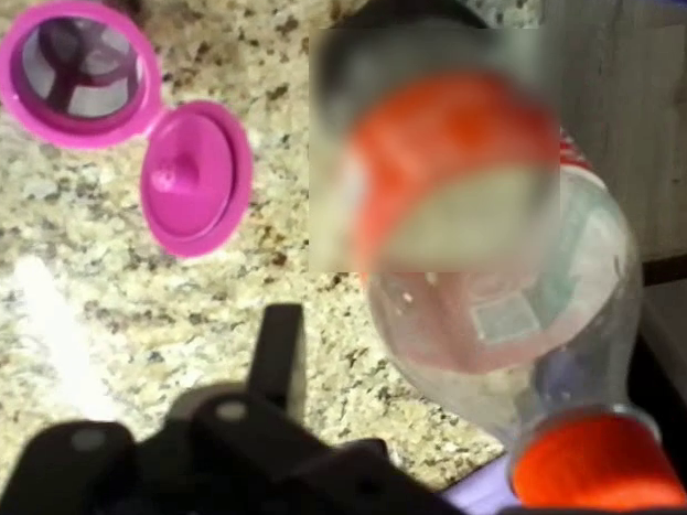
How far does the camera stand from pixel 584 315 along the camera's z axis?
0.211 meters

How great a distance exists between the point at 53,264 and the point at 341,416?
18.0 cm

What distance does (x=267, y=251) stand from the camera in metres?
0.385

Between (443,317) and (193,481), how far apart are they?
11.9 cm

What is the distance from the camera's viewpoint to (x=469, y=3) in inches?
12.83

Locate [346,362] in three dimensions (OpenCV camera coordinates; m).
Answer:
(0.002, 0.056, 0.435)

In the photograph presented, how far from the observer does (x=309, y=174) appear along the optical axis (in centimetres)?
36.1

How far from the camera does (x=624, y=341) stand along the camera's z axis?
21.8cm

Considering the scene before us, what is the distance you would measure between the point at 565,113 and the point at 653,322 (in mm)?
462

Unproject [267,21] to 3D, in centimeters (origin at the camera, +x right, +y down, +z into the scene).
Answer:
(-3.0, -9.3, 31.9)

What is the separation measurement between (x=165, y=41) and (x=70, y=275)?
12.4 centimetres

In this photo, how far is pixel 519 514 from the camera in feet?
0.324

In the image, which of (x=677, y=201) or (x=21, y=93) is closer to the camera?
(x=21, y=93)

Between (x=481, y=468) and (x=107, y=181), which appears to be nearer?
(x=107, y=181)

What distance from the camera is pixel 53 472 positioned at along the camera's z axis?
10.2 cm

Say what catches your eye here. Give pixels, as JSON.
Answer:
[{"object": "orange cap", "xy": [598, 461]}]

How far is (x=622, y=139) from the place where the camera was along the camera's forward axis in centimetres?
147.3

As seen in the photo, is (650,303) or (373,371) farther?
(650,303)
